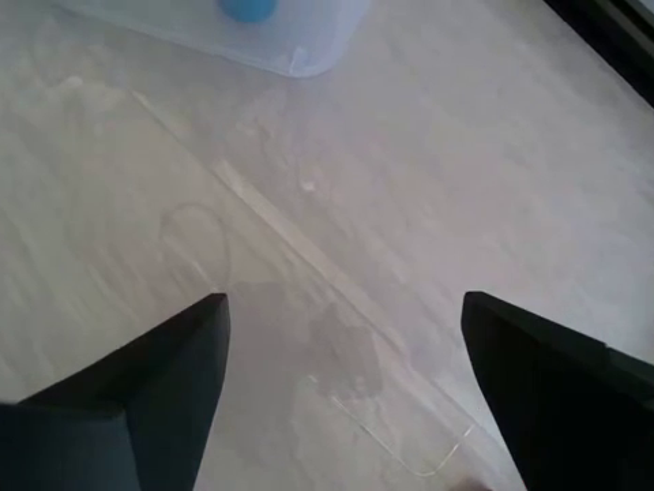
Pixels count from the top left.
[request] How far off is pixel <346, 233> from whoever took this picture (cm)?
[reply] The camera is 20.1 centimetres from pixel <346, 233>.
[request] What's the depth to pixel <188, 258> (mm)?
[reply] Approximately 187 millimetres.
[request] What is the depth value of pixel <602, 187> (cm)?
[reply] The camera is 22.8 centimetres from pixel <602, 187>.
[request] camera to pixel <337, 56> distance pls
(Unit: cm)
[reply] Its depth is about 21.4 centimetres.
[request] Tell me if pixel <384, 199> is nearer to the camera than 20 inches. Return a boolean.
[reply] true
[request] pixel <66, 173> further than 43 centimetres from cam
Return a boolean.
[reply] false
